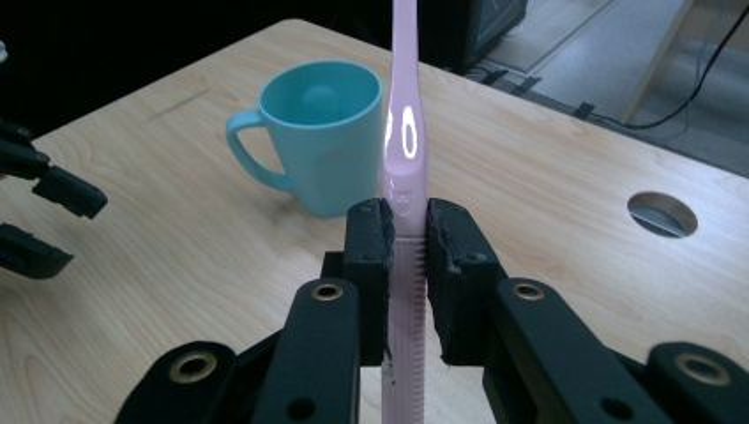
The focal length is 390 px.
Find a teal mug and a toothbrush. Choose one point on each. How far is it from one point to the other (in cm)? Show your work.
Teal mug: at (318, 112), depth ~ 32.1 cm
Toothbrush: at (403, 152), depth ~ 9.4 cm
Gap in the image plane ~ 8.7 cm
Depth gap = 32.1 - 9.4 = 22.7 cm
Straight-line distance = sqrt(gap in the image plane**2 + depth gap**2) = sqrt(8.7**2 + 22.7**2) = 24.3 cm
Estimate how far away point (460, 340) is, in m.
0.079
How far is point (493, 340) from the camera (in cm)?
7.5
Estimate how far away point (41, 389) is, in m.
0.244
